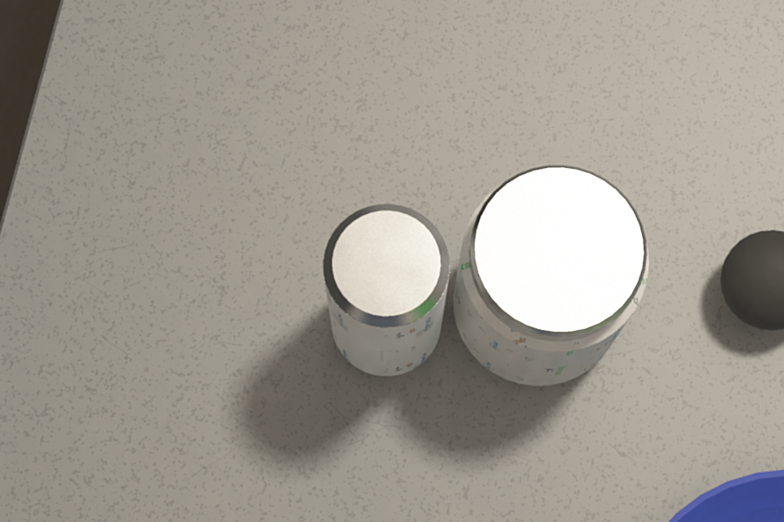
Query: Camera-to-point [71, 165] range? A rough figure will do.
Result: The photo places point [71, 165] at a depth of 91 centimeters.
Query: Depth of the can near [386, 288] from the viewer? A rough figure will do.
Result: The depth of the can near [386, 288] is 76 centimeters.
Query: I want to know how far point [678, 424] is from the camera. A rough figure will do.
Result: From the viewpoint of this photo, point [678, 424] is 88 centimeters away.
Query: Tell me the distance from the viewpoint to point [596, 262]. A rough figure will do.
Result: Point [596, 262] sits 77 centimeters from the camera.
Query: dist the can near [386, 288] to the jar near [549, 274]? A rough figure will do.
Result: From the can near [386, 288] to the jar near [549, 274] it is 7 centimeters.
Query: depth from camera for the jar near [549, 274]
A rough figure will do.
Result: Looking through the camera, the jar near [549, 274] is about 77 centimeters away.
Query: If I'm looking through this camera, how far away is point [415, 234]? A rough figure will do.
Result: From the lens, point [415, 234] is about 76 centimeters away.
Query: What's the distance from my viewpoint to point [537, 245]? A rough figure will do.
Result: Point [537, 245] appears at a camera distance of 77 centimeters.
